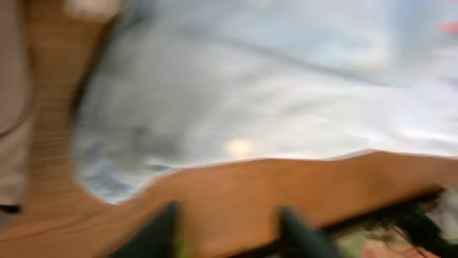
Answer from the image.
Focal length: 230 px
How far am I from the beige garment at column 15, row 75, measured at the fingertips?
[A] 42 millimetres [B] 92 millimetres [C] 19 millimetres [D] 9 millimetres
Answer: [B] 92 millimetres
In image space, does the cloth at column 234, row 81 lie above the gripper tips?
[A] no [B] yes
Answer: [B] yes
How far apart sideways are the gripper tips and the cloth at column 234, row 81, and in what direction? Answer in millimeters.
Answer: Right: 3 millimetres.
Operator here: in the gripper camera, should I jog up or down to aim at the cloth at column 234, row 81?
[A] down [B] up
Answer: [B] up
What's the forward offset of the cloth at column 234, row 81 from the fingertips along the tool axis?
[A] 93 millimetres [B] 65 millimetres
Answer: [B] 65 millimetres
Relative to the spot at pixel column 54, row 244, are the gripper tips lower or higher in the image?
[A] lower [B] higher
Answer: [B] higher
